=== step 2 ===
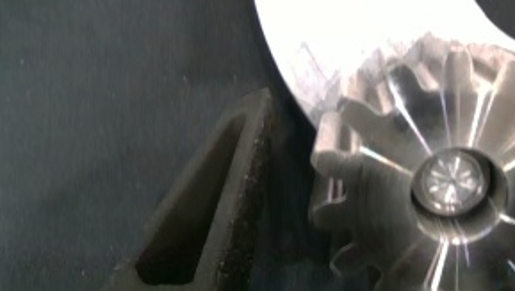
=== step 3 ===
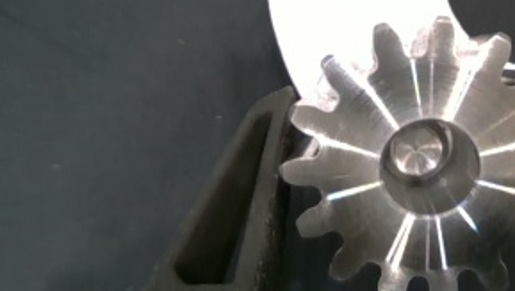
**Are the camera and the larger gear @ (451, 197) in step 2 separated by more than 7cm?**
Yep.

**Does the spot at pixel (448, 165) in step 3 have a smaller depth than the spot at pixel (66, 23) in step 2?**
Yep.

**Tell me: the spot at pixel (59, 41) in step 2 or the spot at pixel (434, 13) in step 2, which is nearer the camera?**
The spot at pixel (434, 13) in step 2.

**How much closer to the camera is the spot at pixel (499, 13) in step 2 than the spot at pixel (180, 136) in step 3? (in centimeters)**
5cm.

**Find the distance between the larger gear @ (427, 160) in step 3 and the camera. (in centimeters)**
9cm.

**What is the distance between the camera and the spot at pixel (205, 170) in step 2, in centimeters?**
10cm.

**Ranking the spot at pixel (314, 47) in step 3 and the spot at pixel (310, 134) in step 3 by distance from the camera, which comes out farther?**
The spot at pixel (314, 47) in step 3.

